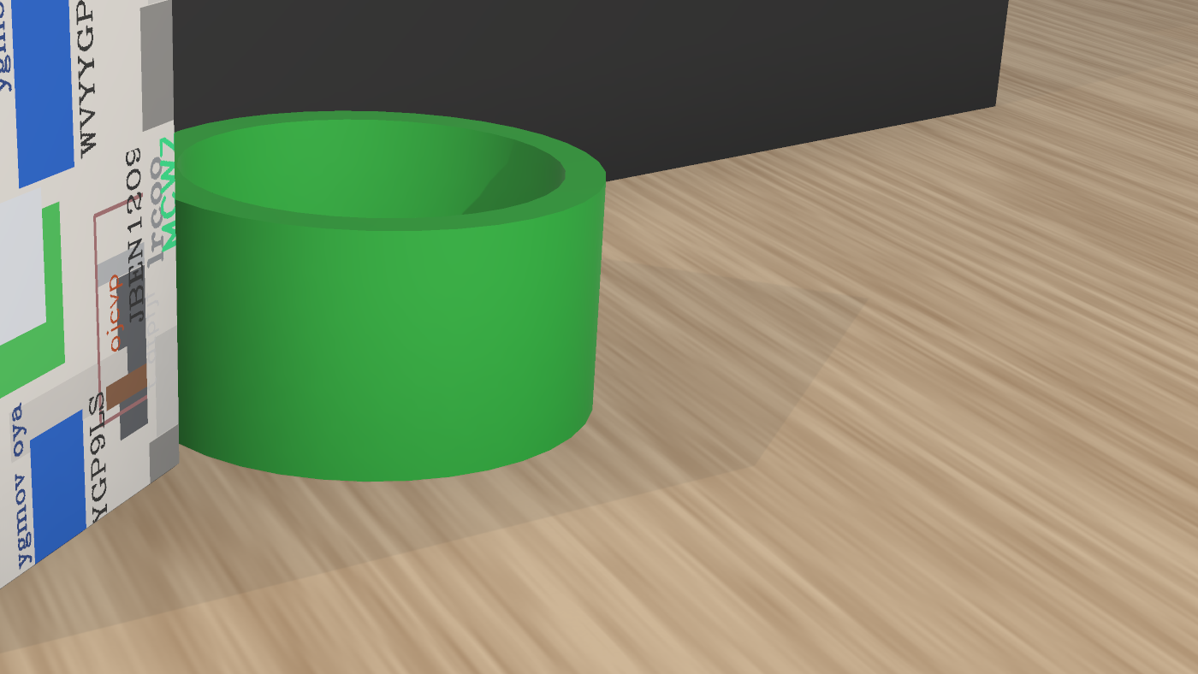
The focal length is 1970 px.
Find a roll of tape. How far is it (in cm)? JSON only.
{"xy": [383, 298], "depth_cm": 35.0}
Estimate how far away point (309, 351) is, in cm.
35.4
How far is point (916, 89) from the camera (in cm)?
66.7
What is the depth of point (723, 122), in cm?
60.2
